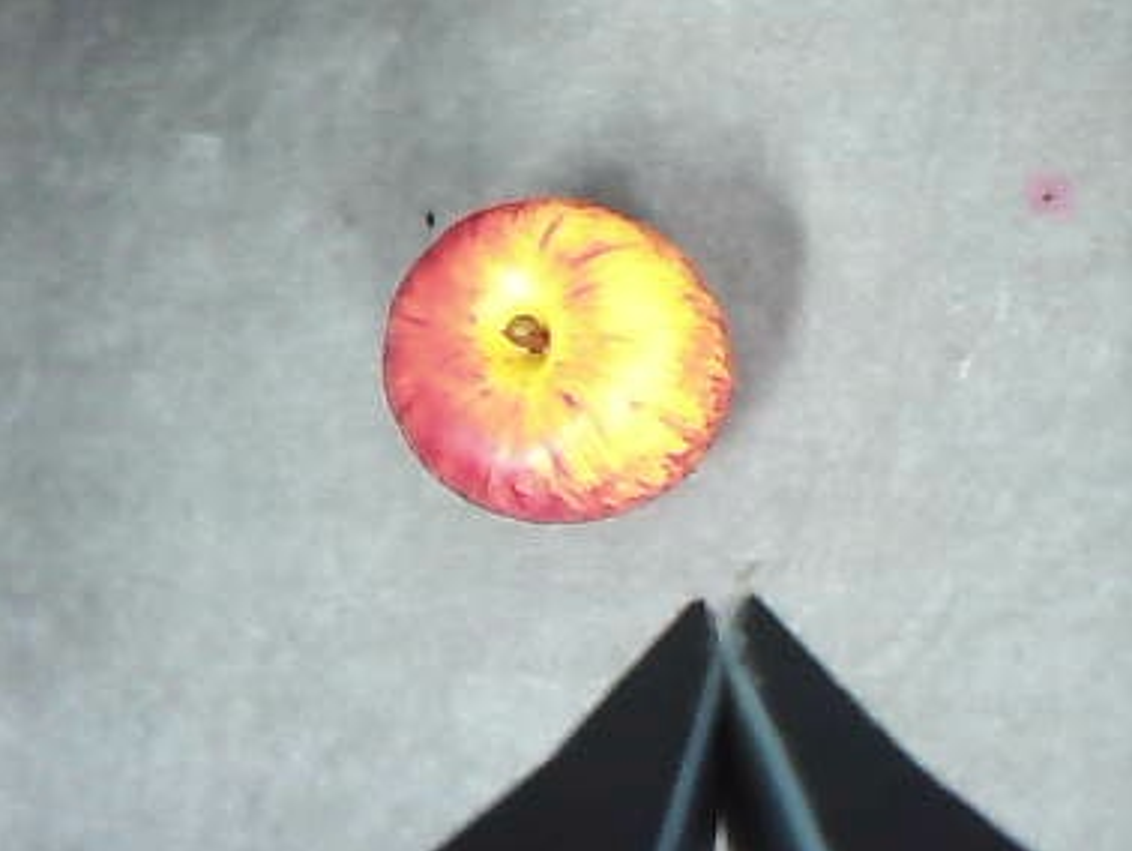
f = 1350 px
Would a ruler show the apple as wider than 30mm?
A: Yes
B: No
A: Yes
